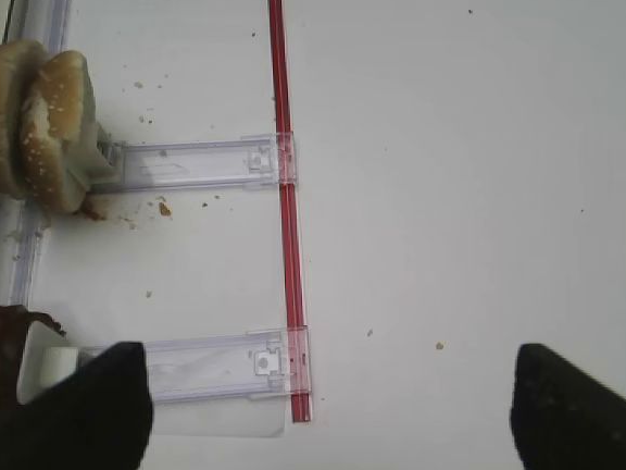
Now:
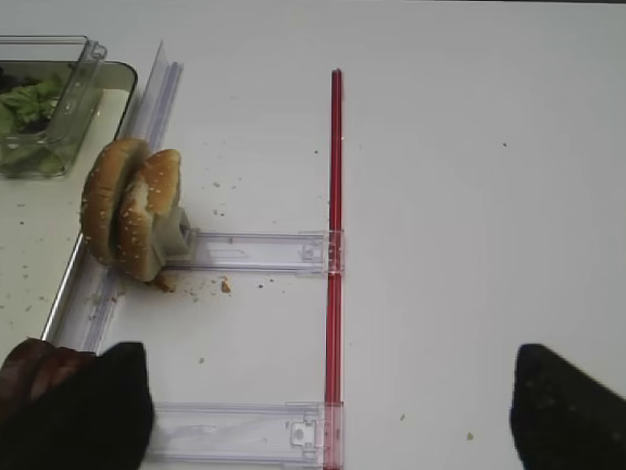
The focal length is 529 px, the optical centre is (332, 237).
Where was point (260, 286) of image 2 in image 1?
[204, 205]
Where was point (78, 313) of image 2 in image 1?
[0, 255]
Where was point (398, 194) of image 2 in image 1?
[352, 82]
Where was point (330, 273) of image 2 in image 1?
[282, 183]
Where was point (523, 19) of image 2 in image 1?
out of view
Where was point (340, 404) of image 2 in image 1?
[304, 327]
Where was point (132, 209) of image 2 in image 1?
[32, 135]
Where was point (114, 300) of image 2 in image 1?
[39, 235]
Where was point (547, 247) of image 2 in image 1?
[516, 133]
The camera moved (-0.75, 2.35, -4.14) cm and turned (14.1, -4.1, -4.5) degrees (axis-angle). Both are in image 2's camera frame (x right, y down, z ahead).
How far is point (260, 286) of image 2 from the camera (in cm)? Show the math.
In image 1: (204, 205)
Lens distortion: small
Without the rotation = (204, 205) rotated by (-14.1, 4.1, 4.5) degrees = (240, 327)
Shift in y = 327 − 286 = 41 px
Pixels from centre = 327 − 237 = 90 px
Depth = (focal length × move down − pixels from centre × move ahead) / shift = (529 × 2.35 − 90 × (-4.14)) / 41 = (1243.15 − (-372.6)) / 41 = 1615.75 / 41 = 39.4 cm
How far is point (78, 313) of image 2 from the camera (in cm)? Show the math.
In image 1: (0, 255)
Lens distortion: small
Without the rotation = (0, 255) rotated by (-14.1, 4.1, 4.5) degrees = (35, 360)
Shift in y = 360 − 313 = 47 px
Pixels from centre = 360 − 237 = 123 px
Depth = (focal length × move down − pixels from centre × move ahead) / shift = (529 × 2.35 − 123 × (-4.14)) / 47 = (1243.15 − (-509.22)) / 47 = 1752.37 / 47 = 37.3 cm
